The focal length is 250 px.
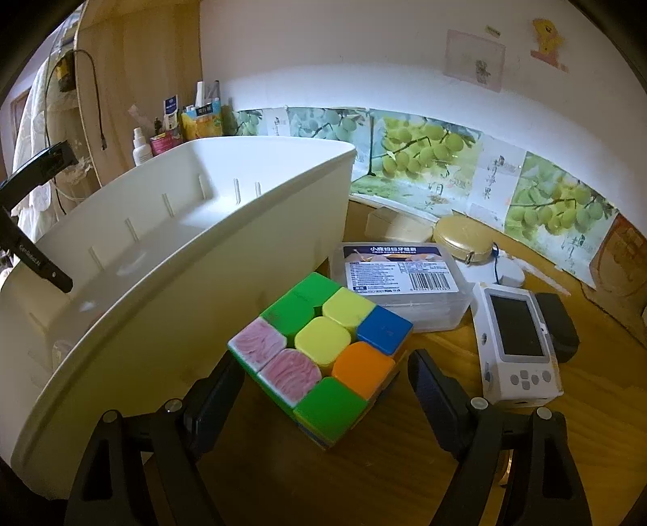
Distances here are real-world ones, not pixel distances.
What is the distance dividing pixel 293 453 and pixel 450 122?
35.6 cm

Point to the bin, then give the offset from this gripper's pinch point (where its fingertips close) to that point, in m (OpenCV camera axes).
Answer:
(182, 283), offset (-0.056, -0.037, -0.046)

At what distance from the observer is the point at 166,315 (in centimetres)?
8.1

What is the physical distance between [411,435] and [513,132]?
32.2 cm

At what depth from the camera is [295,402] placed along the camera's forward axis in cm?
7.5

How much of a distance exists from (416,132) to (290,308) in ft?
0.977

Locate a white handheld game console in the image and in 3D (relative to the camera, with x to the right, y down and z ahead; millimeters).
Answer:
(518, 344), at (116, 36, 117)

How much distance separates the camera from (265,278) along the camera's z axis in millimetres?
136

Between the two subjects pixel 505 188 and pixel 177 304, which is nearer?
pixel 177 304

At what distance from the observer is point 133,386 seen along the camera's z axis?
0.241ft

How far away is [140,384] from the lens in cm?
7.7

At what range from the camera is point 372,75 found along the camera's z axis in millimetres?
242

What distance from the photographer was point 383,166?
1.083ft

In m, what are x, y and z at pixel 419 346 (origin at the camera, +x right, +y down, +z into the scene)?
(0.059, 0.039, 0.150)

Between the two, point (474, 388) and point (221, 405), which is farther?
point (474, 388)

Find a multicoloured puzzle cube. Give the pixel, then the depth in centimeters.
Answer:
(324, 352), 8.7 centimeters

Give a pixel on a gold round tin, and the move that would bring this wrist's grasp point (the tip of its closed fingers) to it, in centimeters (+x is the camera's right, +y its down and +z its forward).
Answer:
(465,239), offset (10.7, -7.3, 4.3)

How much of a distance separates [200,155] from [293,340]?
29.2 cm

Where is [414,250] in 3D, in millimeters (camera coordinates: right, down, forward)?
(60, -24, 164)

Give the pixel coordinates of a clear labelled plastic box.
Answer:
(400, 279)

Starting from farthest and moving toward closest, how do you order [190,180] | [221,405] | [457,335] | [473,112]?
[190,180] → [473,112] → [457,335] → [221,405]

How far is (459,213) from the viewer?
270mm
